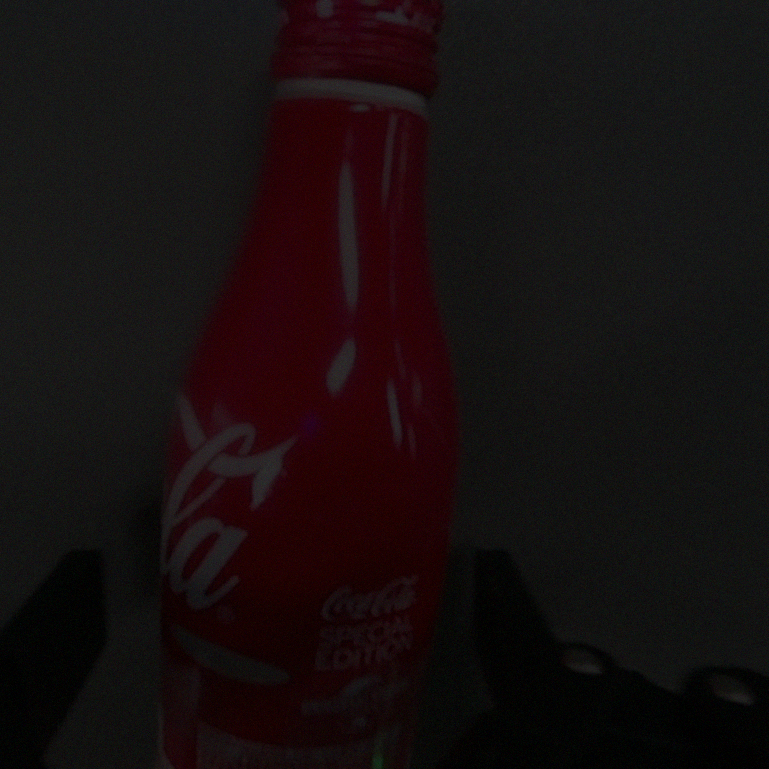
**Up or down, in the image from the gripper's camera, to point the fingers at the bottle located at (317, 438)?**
up

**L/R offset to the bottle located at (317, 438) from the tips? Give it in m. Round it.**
right 0.01 meters

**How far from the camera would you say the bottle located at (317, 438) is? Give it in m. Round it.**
0.10 meters

